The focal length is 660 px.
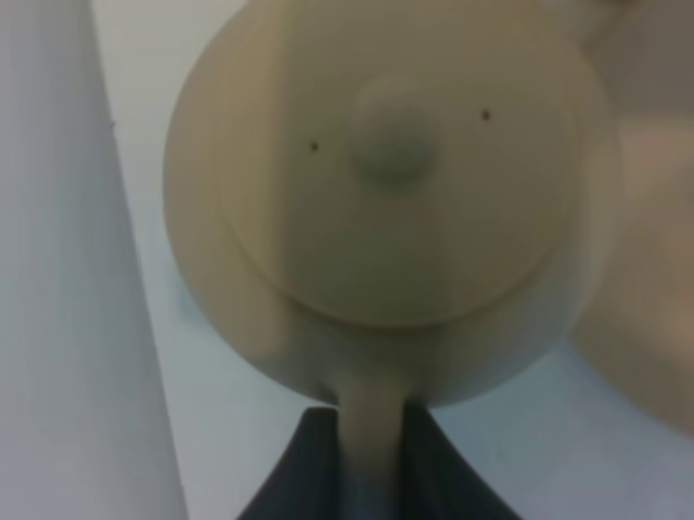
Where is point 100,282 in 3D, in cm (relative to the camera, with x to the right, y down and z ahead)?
(-9.5, 0.7, 25.0)

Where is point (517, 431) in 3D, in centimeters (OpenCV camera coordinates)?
(4.8, 4.9, 19.2)

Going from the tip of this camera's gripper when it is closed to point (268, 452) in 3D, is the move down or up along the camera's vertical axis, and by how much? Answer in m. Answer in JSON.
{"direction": "down", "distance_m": 0.040}

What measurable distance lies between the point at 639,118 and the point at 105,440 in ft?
0.73

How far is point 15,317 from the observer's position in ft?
0.82

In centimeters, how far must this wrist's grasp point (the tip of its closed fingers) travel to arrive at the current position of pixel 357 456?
2.3

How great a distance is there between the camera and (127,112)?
23.8 cm

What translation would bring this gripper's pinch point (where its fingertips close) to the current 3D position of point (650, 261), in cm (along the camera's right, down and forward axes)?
(6.7, -3.1, 3.4)

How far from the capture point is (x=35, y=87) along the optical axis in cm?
23.8

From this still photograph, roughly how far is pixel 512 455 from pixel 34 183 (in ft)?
0.62

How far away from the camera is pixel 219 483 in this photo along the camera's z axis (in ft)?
0.87

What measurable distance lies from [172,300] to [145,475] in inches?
2.98

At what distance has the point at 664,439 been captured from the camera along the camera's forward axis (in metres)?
0.17

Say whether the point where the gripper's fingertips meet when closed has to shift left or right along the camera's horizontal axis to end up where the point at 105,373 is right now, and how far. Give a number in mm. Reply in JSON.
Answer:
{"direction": "left", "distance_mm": 99}

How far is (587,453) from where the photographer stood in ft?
0.60

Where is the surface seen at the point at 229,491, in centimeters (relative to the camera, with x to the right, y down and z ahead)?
(-4.9, 9.0, 26.4)

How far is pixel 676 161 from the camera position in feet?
0.49

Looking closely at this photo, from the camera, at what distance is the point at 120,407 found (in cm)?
26.2

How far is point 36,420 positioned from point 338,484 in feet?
0.66

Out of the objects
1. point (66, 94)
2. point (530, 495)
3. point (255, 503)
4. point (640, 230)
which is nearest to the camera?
point (255, 503)

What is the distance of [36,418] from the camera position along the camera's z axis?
0.26 metres

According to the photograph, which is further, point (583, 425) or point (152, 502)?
point (152, 502)

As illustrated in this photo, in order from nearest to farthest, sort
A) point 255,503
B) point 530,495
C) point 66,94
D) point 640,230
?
point 255,503 < point 640,230 < point 530,495 < point 66,94

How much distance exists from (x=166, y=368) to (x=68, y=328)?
39mm

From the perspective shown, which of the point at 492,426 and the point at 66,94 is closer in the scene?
the point at 492,426

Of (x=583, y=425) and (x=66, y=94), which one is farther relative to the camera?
(x=66, y=94)
